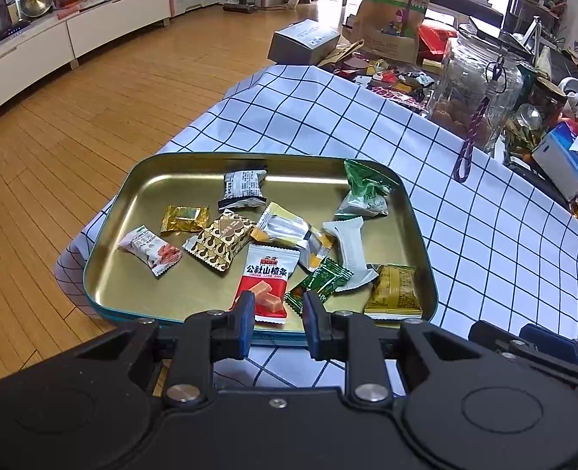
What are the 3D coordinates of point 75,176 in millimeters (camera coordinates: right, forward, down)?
(-626, 780, -168)

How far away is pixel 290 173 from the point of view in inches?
14.63

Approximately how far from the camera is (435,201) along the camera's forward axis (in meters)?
0.370

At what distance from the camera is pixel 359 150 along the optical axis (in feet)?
1.266

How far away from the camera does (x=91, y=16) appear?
1158 mm

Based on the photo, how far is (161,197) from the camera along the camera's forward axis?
34.4 cm

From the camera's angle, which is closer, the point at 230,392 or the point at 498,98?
the point at 230,392

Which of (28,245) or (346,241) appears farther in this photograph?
(28,245)

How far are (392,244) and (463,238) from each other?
3.84 inches

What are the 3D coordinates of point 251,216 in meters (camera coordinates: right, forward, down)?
(-0.039, 0.335, -0.019)

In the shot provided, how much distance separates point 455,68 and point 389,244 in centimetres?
27.5

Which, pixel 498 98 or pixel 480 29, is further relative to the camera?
pixel 498 98

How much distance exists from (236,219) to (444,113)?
36.3 centimetres

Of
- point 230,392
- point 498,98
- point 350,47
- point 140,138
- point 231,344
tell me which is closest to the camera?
point 230,392

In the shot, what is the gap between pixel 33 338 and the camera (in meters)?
0.493

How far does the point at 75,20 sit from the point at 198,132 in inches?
59.51

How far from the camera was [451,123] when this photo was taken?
0.434 m

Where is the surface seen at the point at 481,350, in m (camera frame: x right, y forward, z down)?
(0.053, 0.072, 0.032)

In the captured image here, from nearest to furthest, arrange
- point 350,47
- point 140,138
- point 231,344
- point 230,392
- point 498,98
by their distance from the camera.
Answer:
point 230,392
point 231,344
point 498,98
point 350,47
point 140,138

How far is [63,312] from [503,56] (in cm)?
87.4

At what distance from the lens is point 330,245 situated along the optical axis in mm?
318

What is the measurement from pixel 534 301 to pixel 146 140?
39.89 inches

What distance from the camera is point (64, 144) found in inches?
34.34
